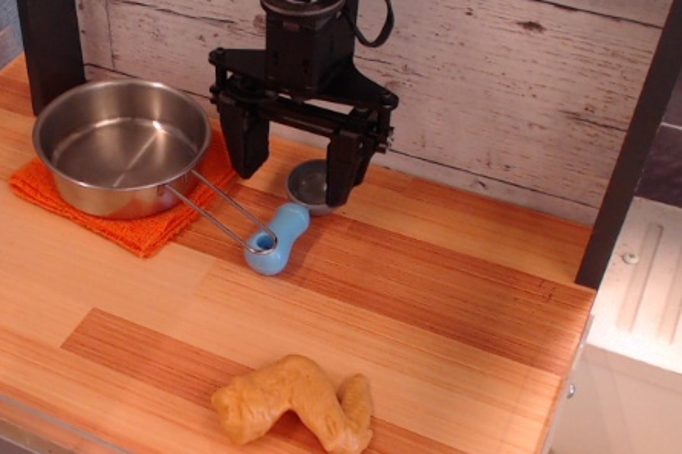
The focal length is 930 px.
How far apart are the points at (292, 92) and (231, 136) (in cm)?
5.2
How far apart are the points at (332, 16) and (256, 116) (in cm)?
8.8
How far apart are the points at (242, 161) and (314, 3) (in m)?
0.11
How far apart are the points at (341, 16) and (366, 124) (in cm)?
5.4
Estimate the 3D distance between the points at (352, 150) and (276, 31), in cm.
6.9
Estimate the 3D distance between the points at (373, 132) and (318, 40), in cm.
5.6
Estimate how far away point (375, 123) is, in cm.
45.9
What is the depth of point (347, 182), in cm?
47.8
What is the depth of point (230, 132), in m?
0.50
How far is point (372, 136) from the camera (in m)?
0.46
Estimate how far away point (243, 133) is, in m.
0.50
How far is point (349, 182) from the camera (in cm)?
47.8
